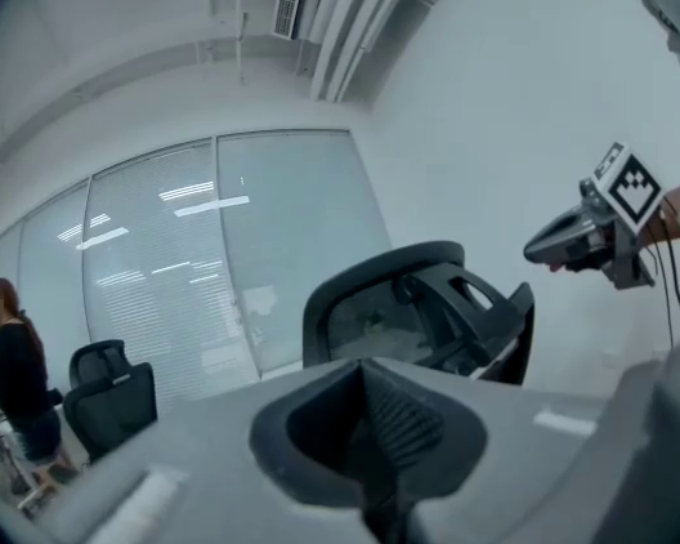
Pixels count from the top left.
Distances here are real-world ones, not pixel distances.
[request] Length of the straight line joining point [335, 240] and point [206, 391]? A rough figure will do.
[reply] Around 120 cm.
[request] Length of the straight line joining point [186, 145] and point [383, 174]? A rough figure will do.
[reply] Around 149 cm.
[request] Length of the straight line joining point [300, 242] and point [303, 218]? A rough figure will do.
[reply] Around 16 cm.
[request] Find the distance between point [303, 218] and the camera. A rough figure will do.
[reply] About 120 cm.
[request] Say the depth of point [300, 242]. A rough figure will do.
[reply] It's roughly 117 cm from the lens.
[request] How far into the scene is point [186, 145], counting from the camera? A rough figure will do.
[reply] It's roughly 102 cm from the lens.
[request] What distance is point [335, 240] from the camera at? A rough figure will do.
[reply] Close to 124 cm.
